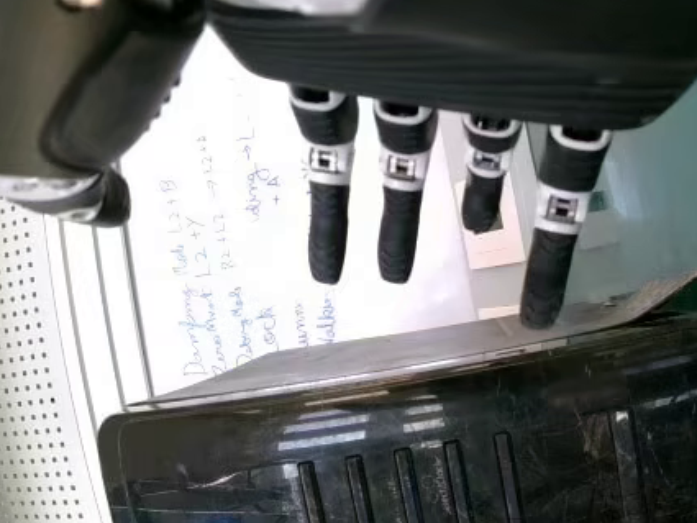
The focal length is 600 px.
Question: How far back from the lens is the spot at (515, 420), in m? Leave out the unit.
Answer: 0.209

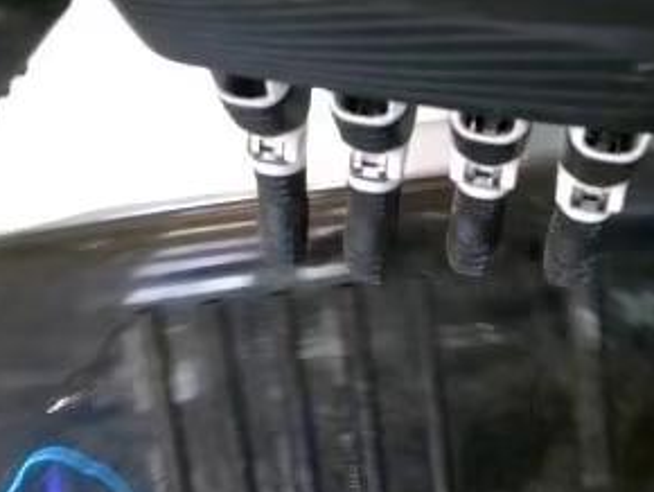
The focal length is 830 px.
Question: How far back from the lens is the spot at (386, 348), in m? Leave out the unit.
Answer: 0.220

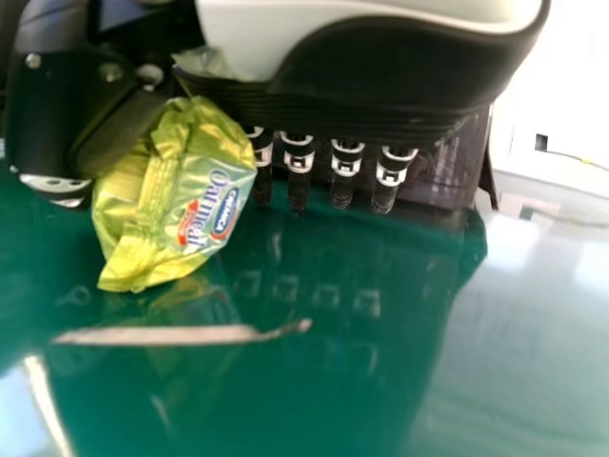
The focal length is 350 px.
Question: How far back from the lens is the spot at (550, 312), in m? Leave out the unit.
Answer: 0.108

